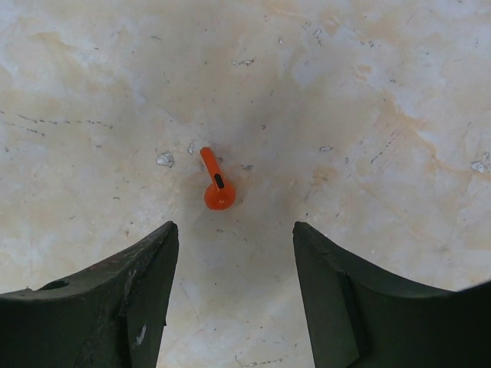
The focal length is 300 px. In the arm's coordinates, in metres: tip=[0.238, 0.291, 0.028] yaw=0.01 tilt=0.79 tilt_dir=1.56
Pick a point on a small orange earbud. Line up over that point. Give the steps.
Small orange earbud: at (220, 193)
Spot straight below the gripper: (237, 221)
Offset right in the picture ≈ -0.009 m
Offset up in the picture ≈ 0.016 m
Picture right, in the arm's axes = (cos(yaw), sin(yaw)) = (cos(0.01), sin(0.01)) = (1.000, 0.010)
Picture up, in the arm's axes = (-sin(yaw), cos(yaw)) = (-0.010, 1.000)
Move = offset right · picture right + offset up · picture up = -0.009 · (1.000, 0.010) + 0.016 · (-0.010, 1.000) = (-0.009, 0.016) m
Goal = tip + move = (0.238, 0.291) + (-0.009, 0.016) = (0.229, 0.307) m
Length of the move = √((-0.009)² + 0.016²) = 0.018 m
Lined up before the move (within 0.02 m)? 0.018 < 0.02, so yes
